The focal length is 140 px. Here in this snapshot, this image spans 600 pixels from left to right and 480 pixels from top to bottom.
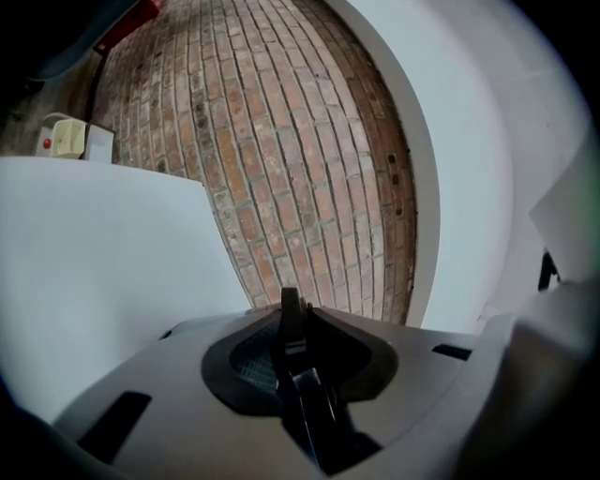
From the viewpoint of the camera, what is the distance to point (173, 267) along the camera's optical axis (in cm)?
19.4

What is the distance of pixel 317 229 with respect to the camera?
432mm

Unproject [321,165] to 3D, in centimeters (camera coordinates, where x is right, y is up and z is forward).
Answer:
(7.5, 21.7, 38.8)

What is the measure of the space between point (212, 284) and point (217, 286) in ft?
0.06

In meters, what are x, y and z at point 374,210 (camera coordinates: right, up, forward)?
(0.267, 0.097, 0.441)

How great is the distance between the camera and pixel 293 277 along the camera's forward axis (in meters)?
0.46

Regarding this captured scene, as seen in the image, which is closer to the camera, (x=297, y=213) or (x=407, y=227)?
(x=297, y=213)

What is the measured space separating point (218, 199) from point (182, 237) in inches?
7.10

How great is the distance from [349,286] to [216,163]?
606mm

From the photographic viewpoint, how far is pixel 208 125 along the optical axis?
12.47 inches

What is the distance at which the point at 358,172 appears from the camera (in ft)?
1.33

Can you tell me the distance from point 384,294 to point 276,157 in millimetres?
676

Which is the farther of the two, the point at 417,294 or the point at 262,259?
the point at 417,294

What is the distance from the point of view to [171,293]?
171mm

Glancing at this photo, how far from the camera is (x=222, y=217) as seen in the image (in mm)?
387

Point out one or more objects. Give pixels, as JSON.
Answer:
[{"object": "thin black side handle", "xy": [547, 271]}]

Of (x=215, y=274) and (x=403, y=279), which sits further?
(x=403, y=279)

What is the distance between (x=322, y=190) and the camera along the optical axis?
40.6 centimetres
